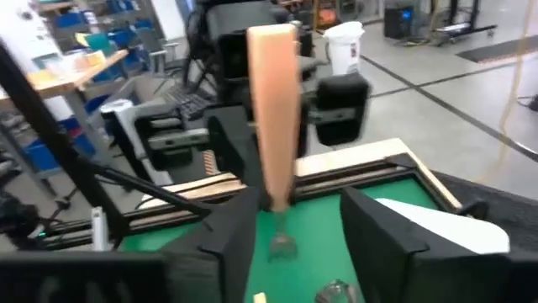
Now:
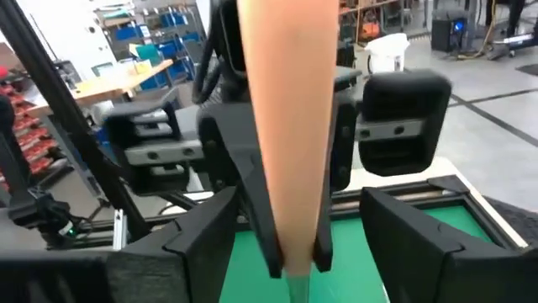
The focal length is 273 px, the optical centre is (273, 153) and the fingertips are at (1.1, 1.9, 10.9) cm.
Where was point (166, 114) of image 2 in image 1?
[177, 112]
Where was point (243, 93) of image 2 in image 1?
[233, 94]
